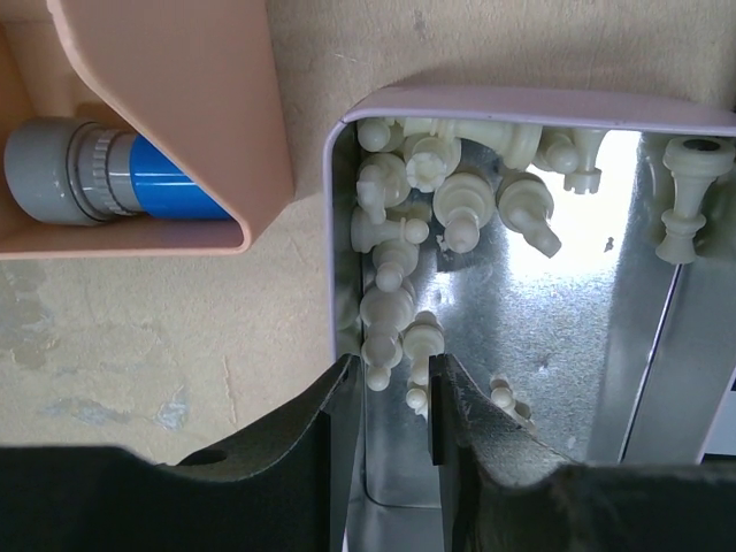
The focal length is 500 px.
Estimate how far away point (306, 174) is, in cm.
16.7
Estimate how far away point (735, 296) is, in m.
0.138
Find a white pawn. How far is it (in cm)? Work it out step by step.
Pixel: (461, 198)
Opposite edges: (443, 240), (478, 177)
Span in the image = √((478 - 443)² + (240 - 177)²) = 72 px
True span ≈ 2.3 cm
Distance = focal length · true span / span in the image = 500 · 2.3 / 72 = 16.0 cm
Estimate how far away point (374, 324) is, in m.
0.179
